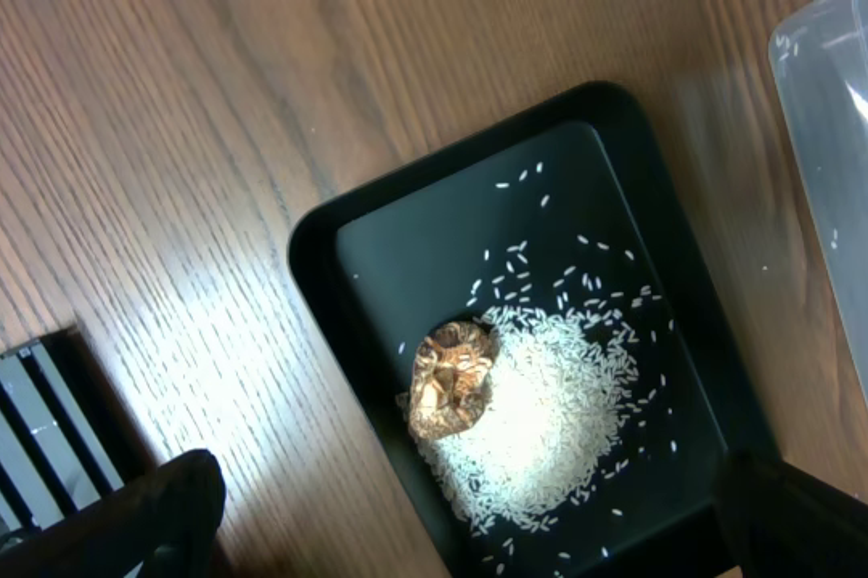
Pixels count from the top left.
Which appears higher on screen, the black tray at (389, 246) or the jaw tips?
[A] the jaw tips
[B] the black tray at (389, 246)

[B] the black tray at (389, 246)

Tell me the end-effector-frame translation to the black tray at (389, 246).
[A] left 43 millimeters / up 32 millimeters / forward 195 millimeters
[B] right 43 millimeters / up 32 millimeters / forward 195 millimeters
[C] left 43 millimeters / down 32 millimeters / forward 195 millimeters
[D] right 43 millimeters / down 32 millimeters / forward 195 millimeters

[C] left 43 millimeters / down 32 millimeters / forward 195 millimeters

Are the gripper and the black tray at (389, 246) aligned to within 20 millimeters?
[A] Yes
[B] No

[B] No

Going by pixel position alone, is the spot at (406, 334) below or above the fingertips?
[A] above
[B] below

[A] above

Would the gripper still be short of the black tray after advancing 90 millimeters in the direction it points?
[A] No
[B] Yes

[B] Yes

